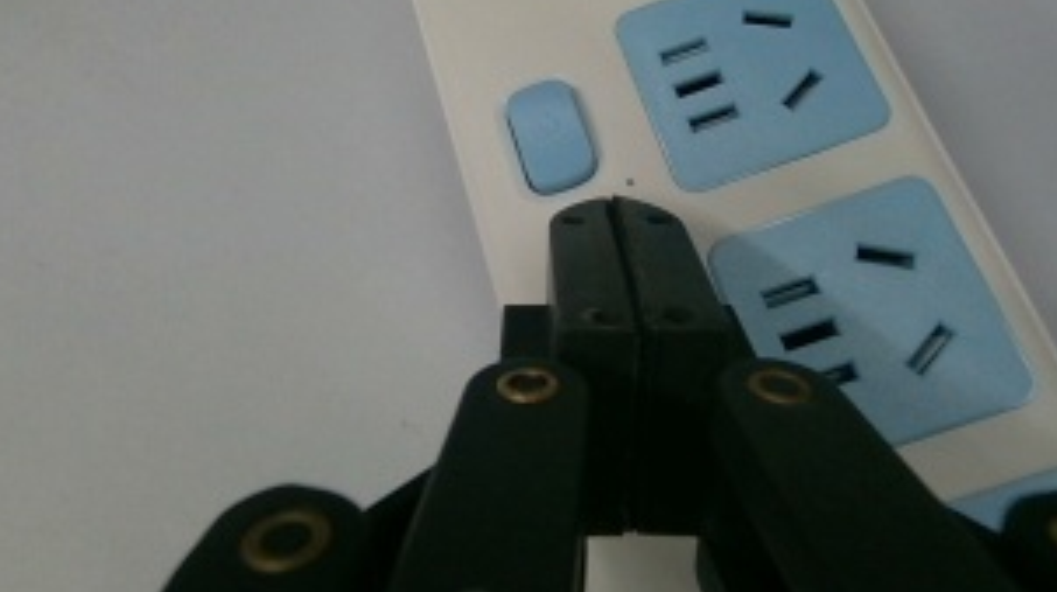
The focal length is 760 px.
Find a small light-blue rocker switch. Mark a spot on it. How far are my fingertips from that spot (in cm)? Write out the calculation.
Where the fingertips would meet: at (591, 250), depth ≈ 11.2 cm
Small light-blue rocker switch: at (551, 134), depth ≈ 12.0 cm
Ahead = object depth − fingertip depth = 12.0 − 11.2 = 0.8 cm
Right of the fingertips ≈ -0.6 cm
Down from the fingertips ≈ -1.8 cm
Distance = √(ahead² + right² + down²) = √(0.8² + (-0.6)² + (-1.8)²) = 2.1 cm
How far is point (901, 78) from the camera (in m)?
0.115
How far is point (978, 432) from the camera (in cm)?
9.7
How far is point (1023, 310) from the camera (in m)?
0.102
